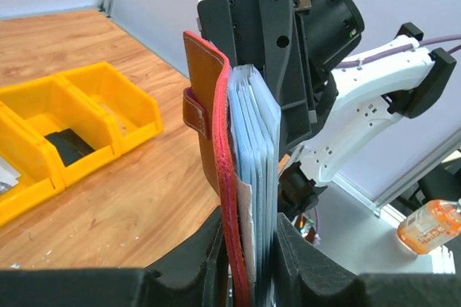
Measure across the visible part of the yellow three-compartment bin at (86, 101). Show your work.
Actual span ≈ 18.8 cm
Edges: (10, 86), (68, 185)
Span in the image = √((68 - 10)² + (185 - 86)²) = 115 px
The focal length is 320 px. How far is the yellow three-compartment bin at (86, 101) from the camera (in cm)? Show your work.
Depth = focal length × actual span / span in the image = 320 × 18.8 / 115 = 52.3 cm
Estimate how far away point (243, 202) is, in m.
0.10
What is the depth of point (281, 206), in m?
0.67
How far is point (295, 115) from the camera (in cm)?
22.1
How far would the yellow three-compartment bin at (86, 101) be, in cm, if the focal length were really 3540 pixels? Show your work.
Depth = focal length × actual span / span in the image = 3540 × 18.8 / 115 = 578.7 cm
